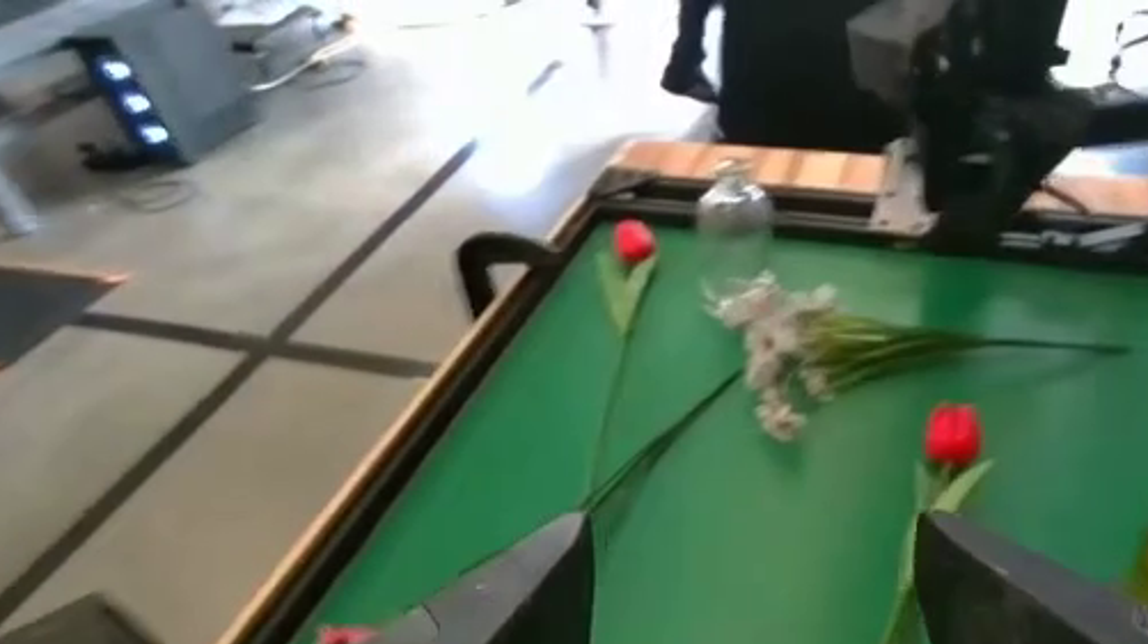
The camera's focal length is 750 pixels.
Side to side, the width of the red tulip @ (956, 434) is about 4 centimetres.
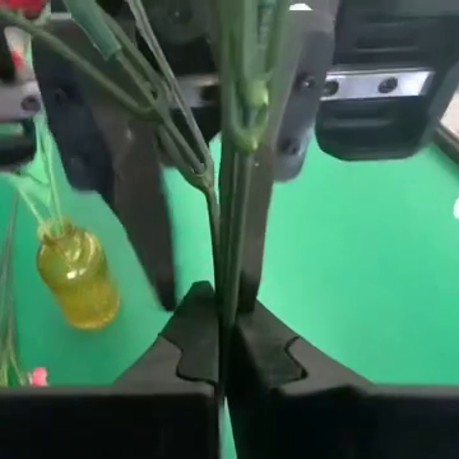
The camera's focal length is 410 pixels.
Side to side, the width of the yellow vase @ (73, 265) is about 6 centimetres.
